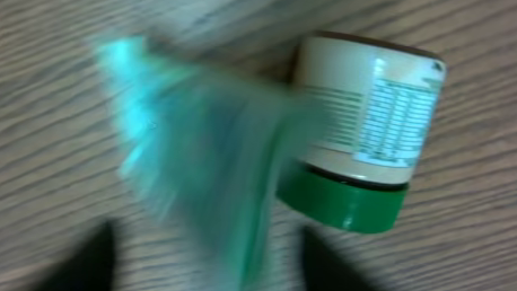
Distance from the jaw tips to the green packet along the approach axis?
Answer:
The green packet: 118 mm.
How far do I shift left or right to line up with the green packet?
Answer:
Should be 3 mm right.
